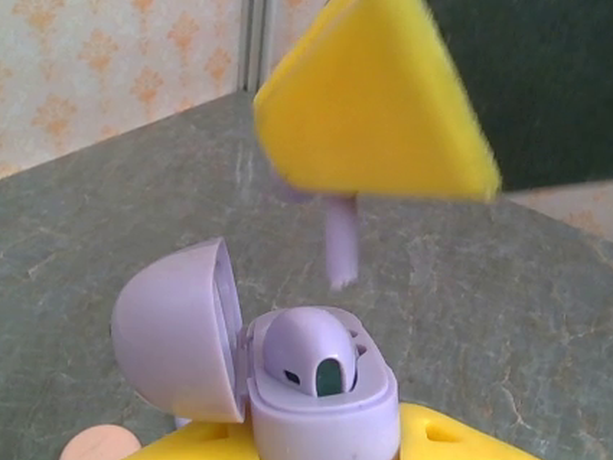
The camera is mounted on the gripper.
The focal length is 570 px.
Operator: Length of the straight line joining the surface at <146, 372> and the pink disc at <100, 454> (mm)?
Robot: 323 millimetres
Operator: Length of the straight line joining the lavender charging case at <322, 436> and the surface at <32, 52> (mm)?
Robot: 661 millimetres
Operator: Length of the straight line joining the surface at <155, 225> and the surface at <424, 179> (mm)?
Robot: 526 millimetres
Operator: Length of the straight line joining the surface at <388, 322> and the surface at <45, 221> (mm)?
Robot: 347 millimetres
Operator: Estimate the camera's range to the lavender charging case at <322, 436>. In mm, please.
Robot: 67 millimetres
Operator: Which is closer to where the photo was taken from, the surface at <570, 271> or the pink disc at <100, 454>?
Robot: the pink disc at <100, 454>
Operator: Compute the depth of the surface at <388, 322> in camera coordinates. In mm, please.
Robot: 506 millimetres
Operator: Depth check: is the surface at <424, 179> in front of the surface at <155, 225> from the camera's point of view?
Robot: yes
